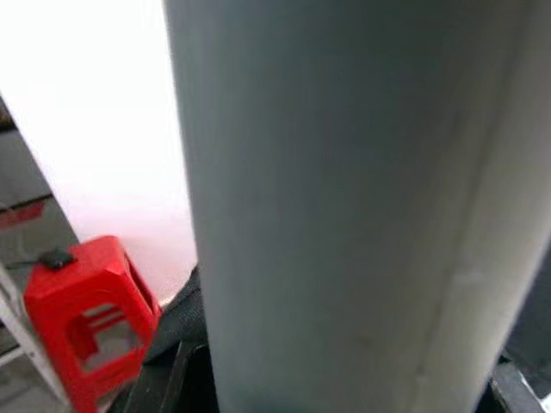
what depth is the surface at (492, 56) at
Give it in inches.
1.5 inches
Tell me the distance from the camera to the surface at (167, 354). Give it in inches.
2.6 inches
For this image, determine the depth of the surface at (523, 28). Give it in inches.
1.5 inches
